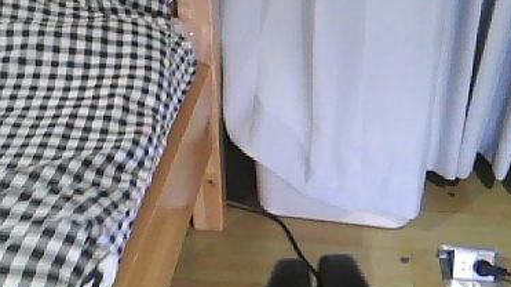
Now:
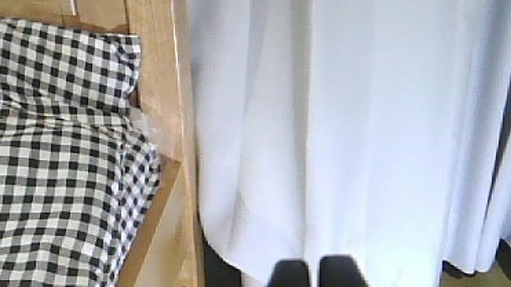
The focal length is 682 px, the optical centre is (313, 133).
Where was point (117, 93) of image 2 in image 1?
[161, 0]
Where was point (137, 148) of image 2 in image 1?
[178, 44]
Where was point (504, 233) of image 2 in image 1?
[481, 147]
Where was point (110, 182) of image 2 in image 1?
[164, 58]
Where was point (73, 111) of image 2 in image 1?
[128, 12]
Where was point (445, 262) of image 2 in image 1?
[430, 172]
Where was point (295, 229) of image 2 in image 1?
[303, 128]
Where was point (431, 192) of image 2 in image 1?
[416, 95]
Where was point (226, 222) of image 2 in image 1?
[246, 120]
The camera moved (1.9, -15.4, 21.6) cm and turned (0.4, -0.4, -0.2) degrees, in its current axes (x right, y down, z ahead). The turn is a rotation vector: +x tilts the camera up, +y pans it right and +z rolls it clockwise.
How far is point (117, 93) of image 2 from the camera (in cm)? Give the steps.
Same point in image 1: (161, 0)
Lens distortion: small
Without the rotation = (161, 0) rotated by (-0.4, 0.4, 0.2) degrees = (167, 5)
Parallax in y = 5 - 93 = -88 px
Pixels from centre = 5 - 133 = -128 px
Depth = (focal length * move down - pixels from centre * move ahead) / parallax = (682 * (-15.4) - (-128) * 21.6) / (-88) = (-10502.8 - (-2764.8)) / (-88) = -7738 / (-88) = 87.9 cm
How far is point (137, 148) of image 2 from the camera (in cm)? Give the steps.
Same point in image 1: (178, 44)
Lens distortion: small
Without the rotation = (178, 44) rotated by (-0.4, 0.4, 0.2) degrees = (183, 48)
Parallax in y = 48 - 148 = -100 px
Pixels from centre = 48 - 133 = -85 px
Depth = (focal length * move down - pixels from centre * move ahead) / parallax = (682 * (-15.4) - (-85) * 21.6) / (-100) = (-10502.8 - (-1836)) / (-100) = -8666.8 / (-100) = 86.7 cm
